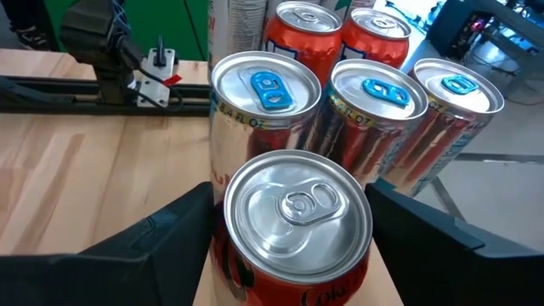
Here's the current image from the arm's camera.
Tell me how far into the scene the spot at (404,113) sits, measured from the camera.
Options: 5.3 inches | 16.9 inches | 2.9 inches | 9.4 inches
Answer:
5.3 inches
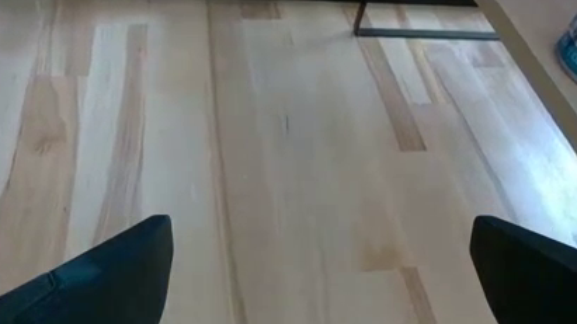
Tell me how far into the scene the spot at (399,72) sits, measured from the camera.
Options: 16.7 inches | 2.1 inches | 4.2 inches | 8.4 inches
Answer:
16.7 inches
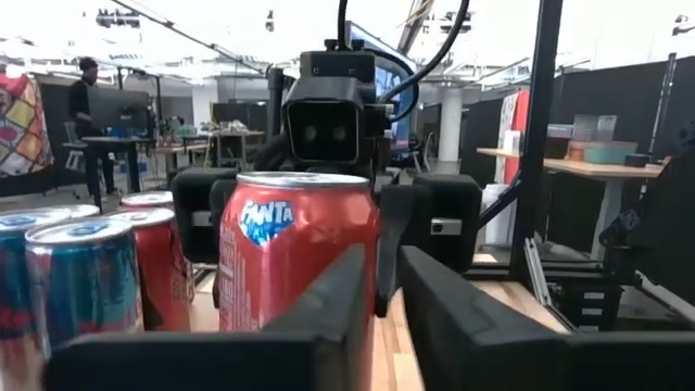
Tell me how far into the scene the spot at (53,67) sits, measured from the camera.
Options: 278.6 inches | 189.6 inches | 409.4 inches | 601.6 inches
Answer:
189.6 inches
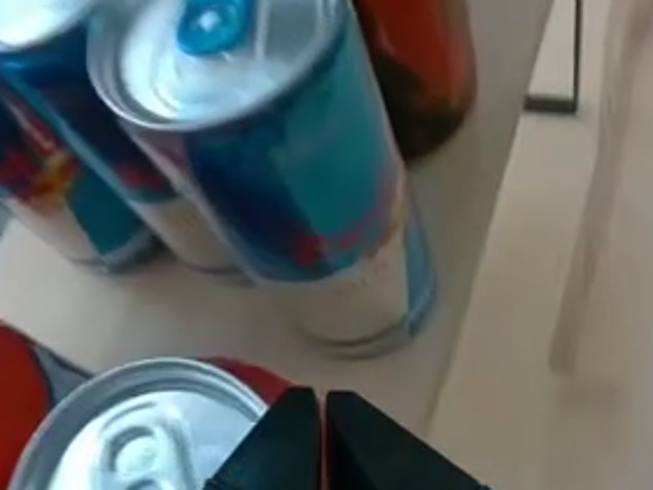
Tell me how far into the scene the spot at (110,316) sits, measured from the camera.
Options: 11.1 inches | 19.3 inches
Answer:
11.1 inches
